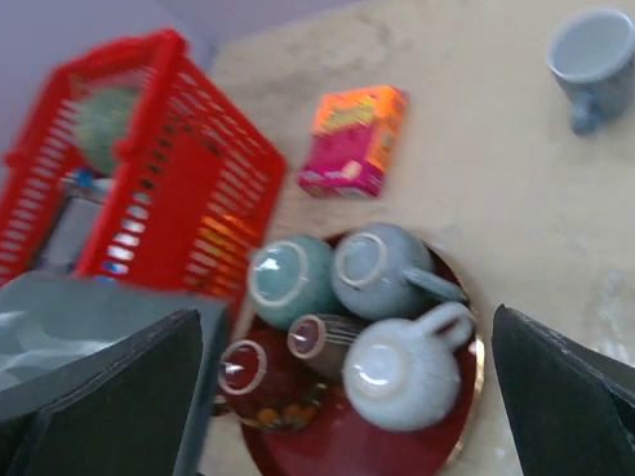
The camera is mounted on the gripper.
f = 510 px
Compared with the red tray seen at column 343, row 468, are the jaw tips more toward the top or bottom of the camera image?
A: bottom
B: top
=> B: top
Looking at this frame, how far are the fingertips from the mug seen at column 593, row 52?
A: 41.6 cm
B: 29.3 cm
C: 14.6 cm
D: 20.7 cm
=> A: 41.6 cm
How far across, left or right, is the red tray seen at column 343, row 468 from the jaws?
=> 0.5 cm to the left
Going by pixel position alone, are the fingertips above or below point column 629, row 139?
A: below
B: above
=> A: below
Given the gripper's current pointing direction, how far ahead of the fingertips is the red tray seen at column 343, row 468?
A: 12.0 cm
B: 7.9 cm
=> B: 7.9 cm
